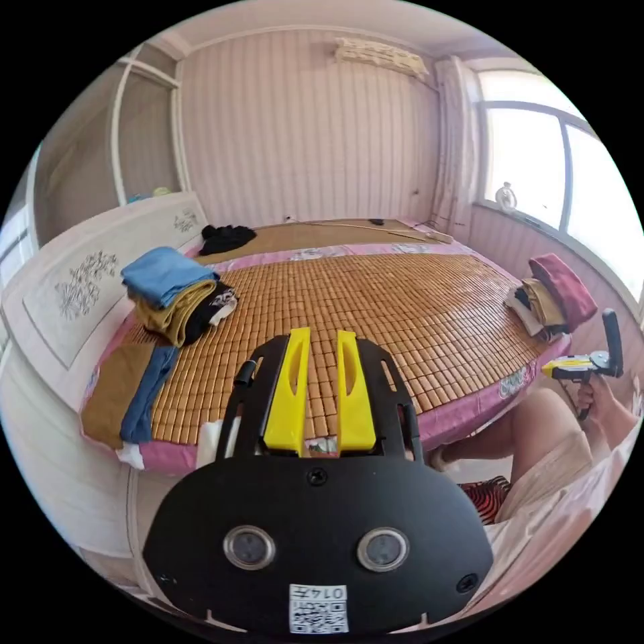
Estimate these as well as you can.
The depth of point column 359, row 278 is 90 cm.
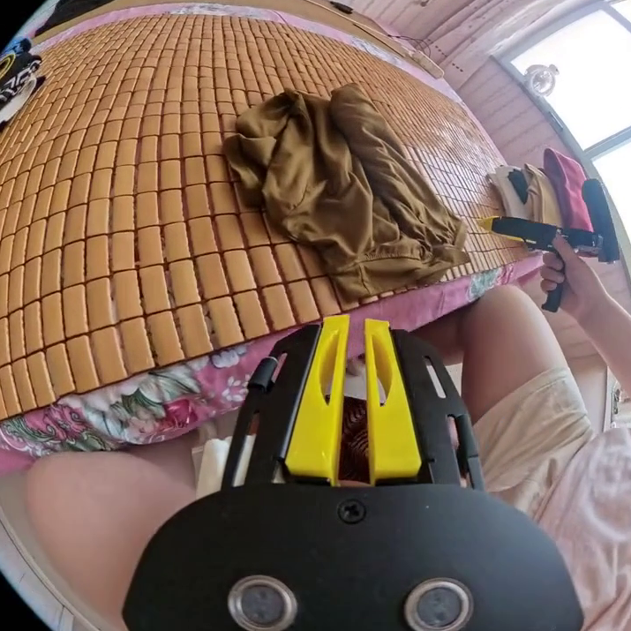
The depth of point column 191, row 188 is 23 cm.
